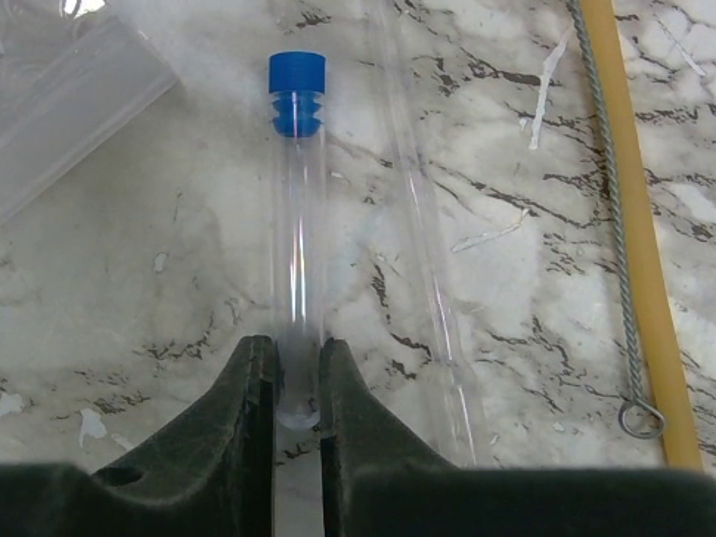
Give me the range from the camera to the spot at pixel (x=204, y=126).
5.9 in
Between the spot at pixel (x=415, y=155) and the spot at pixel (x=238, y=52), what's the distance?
1.9 in
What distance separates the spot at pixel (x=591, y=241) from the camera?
6.0 in
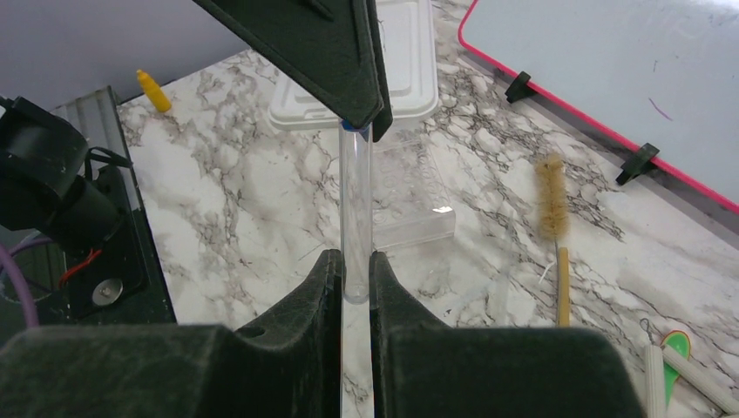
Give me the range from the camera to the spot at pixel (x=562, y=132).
16.3 in
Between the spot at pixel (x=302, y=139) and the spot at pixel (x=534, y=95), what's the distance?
11.2 in
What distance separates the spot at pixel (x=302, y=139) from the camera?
18.1 in
